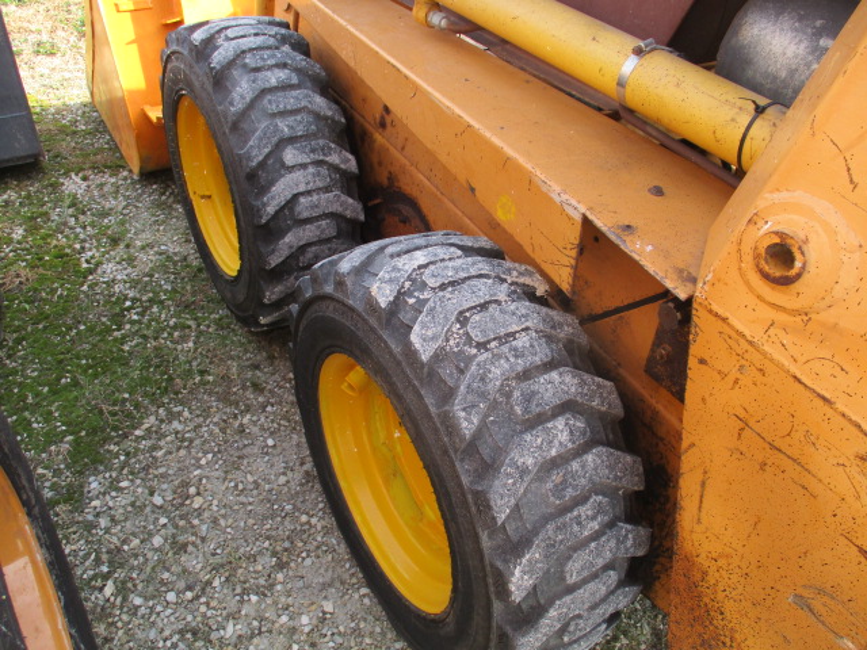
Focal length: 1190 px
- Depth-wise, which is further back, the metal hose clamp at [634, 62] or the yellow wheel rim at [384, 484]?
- It would be the yellow wheel rim.
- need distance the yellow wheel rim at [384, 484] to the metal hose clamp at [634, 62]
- Just about 74.6 centimeters.
